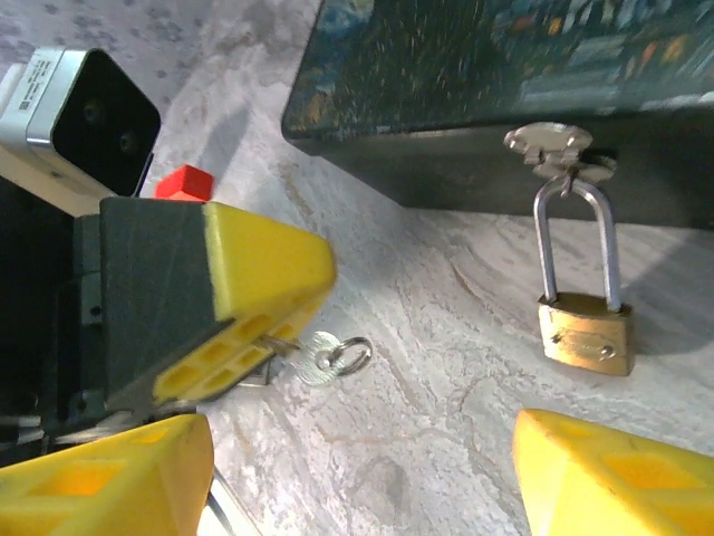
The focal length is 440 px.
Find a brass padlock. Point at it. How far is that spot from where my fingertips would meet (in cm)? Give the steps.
Where the fingertips would meet: at (363, 433), depth: about 9.3 cm
Brass padlock: at (586, 329), depth: about 14.9 cm
Forward = object depth - fingertip depth = 14.9 - 9.3 = 5.6 cm
Right of the fingertips: about 7.7 cm
Down from the fingertips: about -1.4 cm
Straight-line distance = sqrt(forward^2 + right^2 + down^2) = sqrt(5.6^2 + 7.7^2 + (-1.4)^2) = 9.6 cm
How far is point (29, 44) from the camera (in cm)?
49.1
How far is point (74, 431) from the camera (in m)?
0.110
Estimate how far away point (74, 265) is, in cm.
12.7
